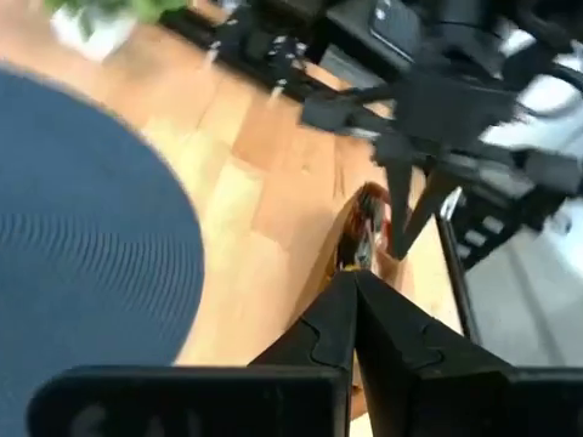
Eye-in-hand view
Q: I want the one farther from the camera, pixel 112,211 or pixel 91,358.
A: Pixel 112,211.
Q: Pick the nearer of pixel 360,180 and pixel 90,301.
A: Pixel 90,301.
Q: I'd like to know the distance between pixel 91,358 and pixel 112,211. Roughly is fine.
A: 13 centimetres.
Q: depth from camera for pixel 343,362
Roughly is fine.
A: 6 centimetres.
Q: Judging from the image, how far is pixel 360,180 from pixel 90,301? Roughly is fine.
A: 40 centimetres.
